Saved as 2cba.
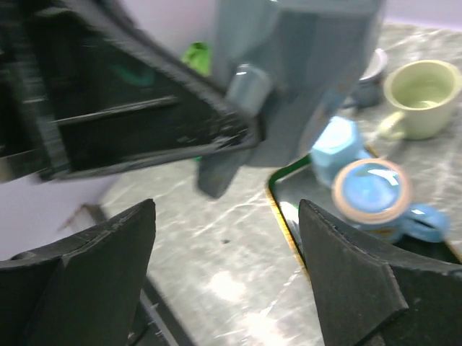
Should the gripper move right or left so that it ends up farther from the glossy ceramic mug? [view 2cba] left
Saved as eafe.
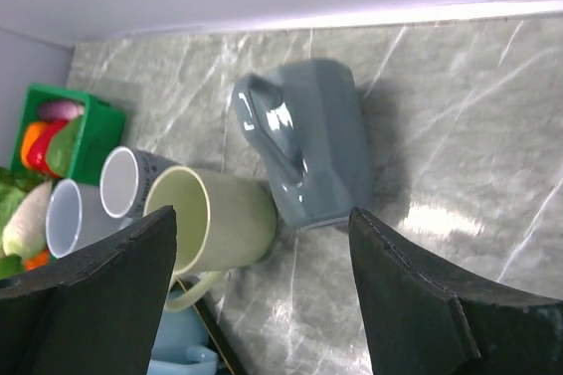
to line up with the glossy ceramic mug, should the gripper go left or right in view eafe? left
